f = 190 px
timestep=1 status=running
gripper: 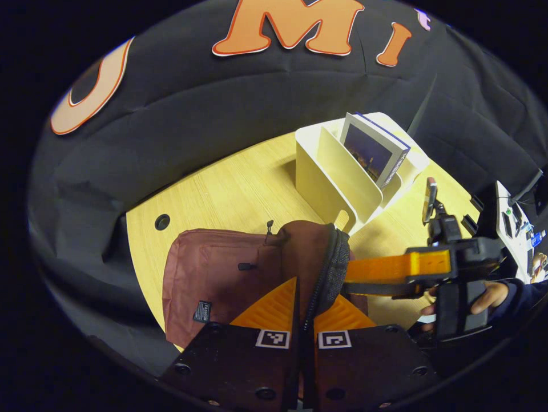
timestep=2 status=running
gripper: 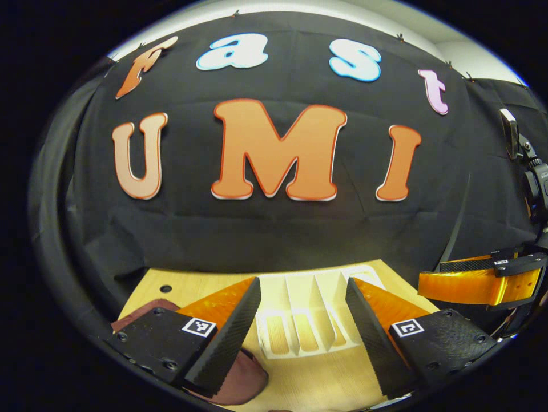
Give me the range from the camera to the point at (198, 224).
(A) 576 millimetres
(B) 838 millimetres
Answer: A
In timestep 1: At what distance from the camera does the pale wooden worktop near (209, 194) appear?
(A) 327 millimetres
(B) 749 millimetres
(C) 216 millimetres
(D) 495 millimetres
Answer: D
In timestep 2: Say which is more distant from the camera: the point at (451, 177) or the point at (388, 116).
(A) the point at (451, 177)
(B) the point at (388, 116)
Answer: A
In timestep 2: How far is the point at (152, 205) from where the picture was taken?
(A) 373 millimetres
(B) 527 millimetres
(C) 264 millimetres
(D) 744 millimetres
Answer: B
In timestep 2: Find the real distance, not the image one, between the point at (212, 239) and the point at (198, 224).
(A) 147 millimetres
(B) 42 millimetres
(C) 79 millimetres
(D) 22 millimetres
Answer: C
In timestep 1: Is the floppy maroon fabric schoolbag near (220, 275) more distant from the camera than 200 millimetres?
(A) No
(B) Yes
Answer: B
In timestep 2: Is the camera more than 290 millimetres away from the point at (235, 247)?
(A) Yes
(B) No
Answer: A
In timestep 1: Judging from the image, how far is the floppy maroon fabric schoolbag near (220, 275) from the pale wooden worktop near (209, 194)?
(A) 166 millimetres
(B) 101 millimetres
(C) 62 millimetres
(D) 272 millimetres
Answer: D
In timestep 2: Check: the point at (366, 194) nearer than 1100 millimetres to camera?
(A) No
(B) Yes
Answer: B
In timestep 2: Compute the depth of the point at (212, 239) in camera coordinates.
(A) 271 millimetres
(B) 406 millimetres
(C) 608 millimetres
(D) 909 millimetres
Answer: C
